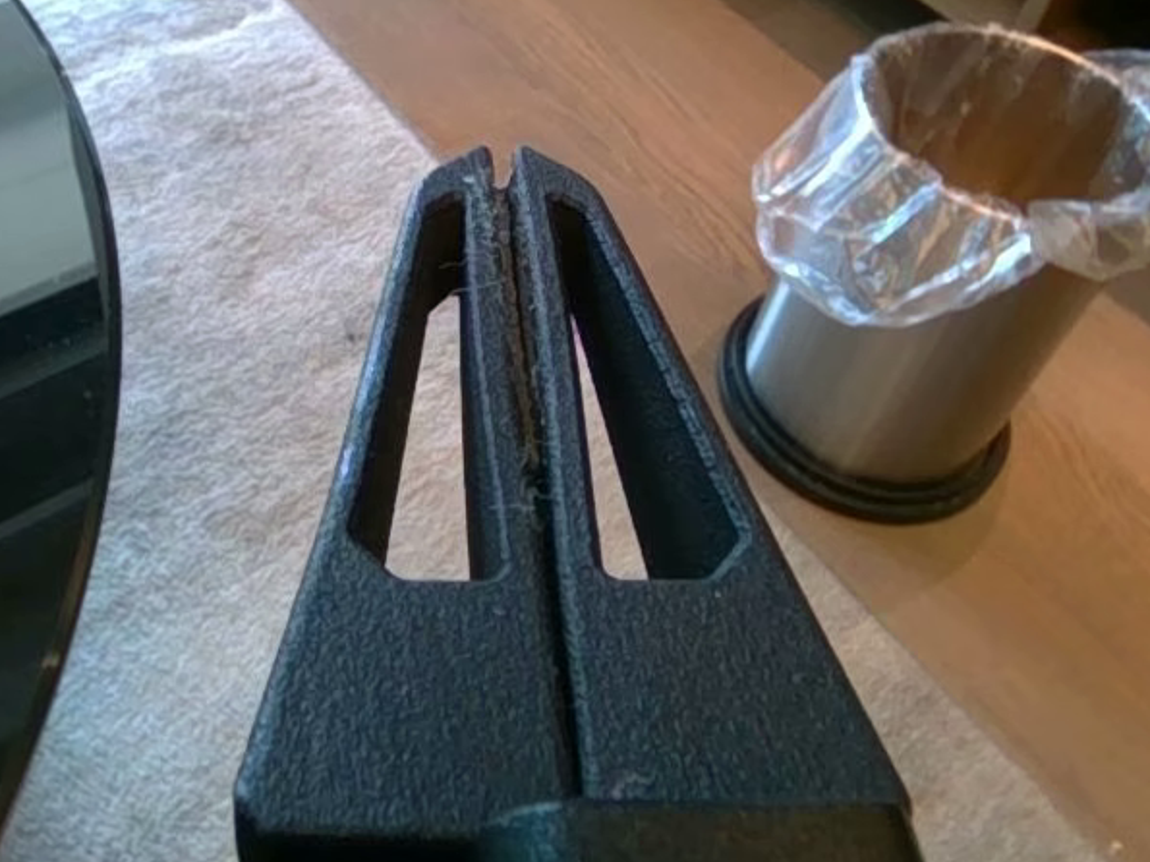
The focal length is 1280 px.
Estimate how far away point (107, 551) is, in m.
0.893
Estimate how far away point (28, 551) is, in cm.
40.0
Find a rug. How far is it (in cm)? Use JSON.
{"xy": [259, 157], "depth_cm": 117.5}
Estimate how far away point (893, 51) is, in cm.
83.2
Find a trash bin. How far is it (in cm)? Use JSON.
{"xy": [911, 215], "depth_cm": 73.6}
